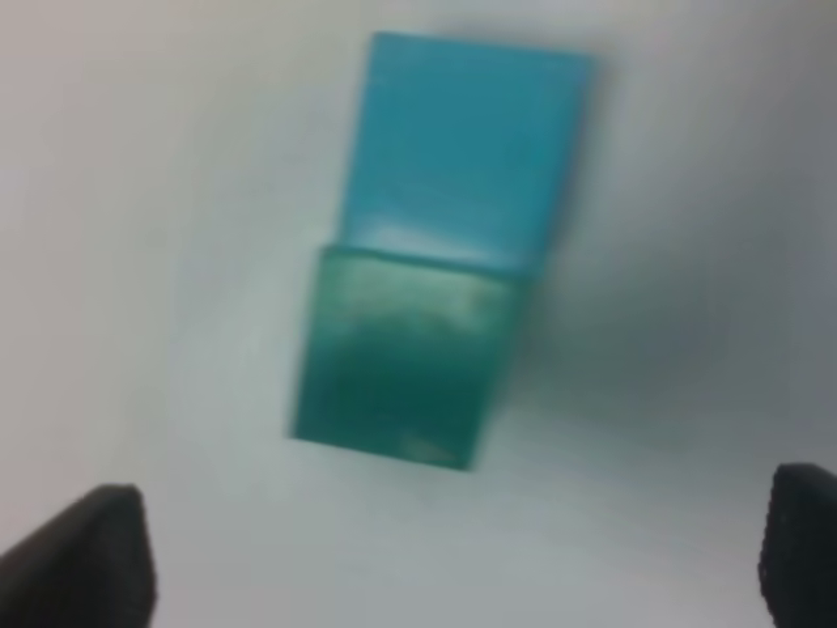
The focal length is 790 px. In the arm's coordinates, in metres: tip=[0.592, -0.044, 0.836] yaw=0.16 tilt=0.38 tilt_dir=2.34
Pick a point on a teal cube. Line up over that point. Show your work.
Teal cube: pixel (399, 360)
Spot straight below the gripper: (468, 450)
Error right in the picture ≈ -0.013 m
Error up in the picture ≈ 0.018 m
Picture right, in the arm's axes = (cos(yaw), sin(yaw)) = (cos(0.16), sin(0.16)) = (0.987, 0.159)
Picture up, in the arm's axes = (-sin(yaw), cos(yaw)) = (-0.159, 0.987)
Move = error right * picture right + error up * picture up = -0.013 * (0.987, 0.159) + 0.018 * (-0.159, 0.987) = (-0.016, 0.016) m
New position = tip + move = (0.592, -0.044) + (-0.016, 0.016) = (0.576, -0.028) m
Length of the move = sqrt((-0.016)^2 + 0.016^2) = 0.023 m
Lined up already (within 0.02 m)? 0.023 >= 0.02, so no
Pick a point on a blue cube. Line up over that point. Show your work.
Blue cube: pixel (466, 139)
Spot straight below the gripper: (468, 450)
Error right in the picture ≈ 0.000 m
Error up in the picture ≈ 0.060 m
Picture right, in the arm's axes = (cos(yaw), sin(yaw)) = (cos(0.16), sin(0.16)) = (0.987, 0.159)
Picture up, in the arm's axes = (-sin(yaw), cos(yaw)) = (-0.159, 0.987)
Move = error right * picture right + error up * picture up = 0.000 * (0.987, 0.159) + 0.060 * (-0.159, 0.987) = (-0.010, 0.059) m
New position = tip + move = (0.592, -0.044) + (-0.010, 0.059) = (0.582, 0.015) m
Length of the move = sqrt((-0.010)^2 + 0.059^2) = 0.060 m
Lined up already (within 0.02 m)? 0.060 >= 0.02, so no
